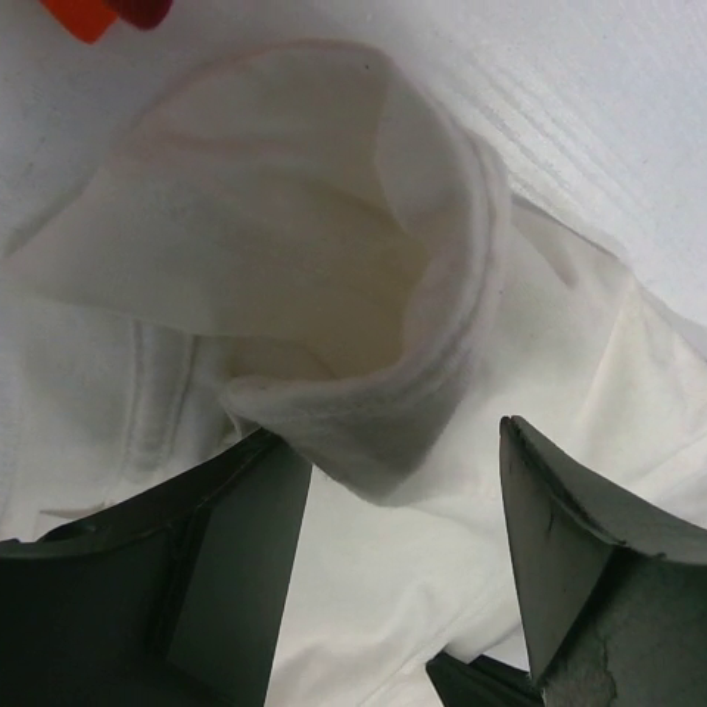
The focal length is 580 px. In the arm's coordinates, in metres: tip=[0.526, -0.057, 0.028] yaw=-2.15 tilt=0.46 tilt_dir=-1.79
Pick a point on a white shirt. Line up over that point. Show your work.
White shirt: pixel (249, 251)
Spot straight below the gripper: (402, 426)
Error right in the picture ≈ -0.026 m
Error up in the picture ≈ 0.050 m
Picture right, in the arm's axes = (cos(yaw), sin(yaw)) = (cos(-2.15), sin(-2.15)) = (-0.547, -0.837)
Picture up, in the arm's axes = (-sin(yaw), cos(yaw)) = (0.837, -0.547)
Move = error right × picture right + error up × picture up = -0.026 × (-0.547, -0.837) + 0.050 × (0.837, -0.547) = (0.056, -0.006) m
Goal = tip + move = (0.526, -0.057) + (0.056, -0.006) = (0.582, -0.063) m
Length of the move = √(0.056² + (-0.006)²) = 0.056 m
Lined up before moving (within 0.02 m)? 0.056 ≥ 0.02, so no
